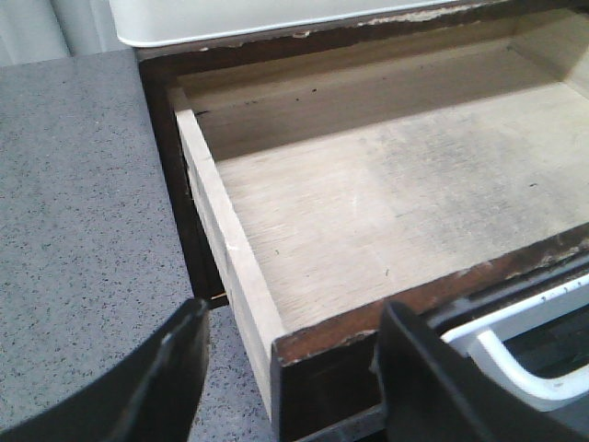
| the drawer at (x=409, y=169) lateral side relative to the gripper | Right |
| forward distance from fingertips along the approach axis to the drawer | 0.198 meters |
